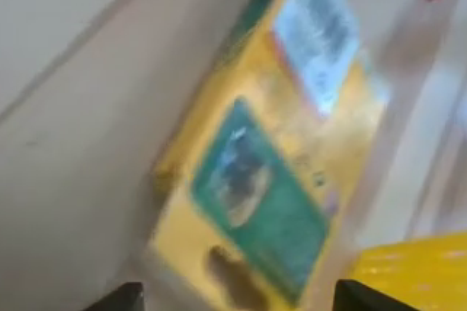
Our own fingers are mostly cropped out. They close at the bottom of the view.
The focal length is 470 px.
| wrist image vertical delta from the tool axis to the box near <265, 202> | 0.5 inches up |
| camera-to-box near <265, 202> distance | 5.4 inches |
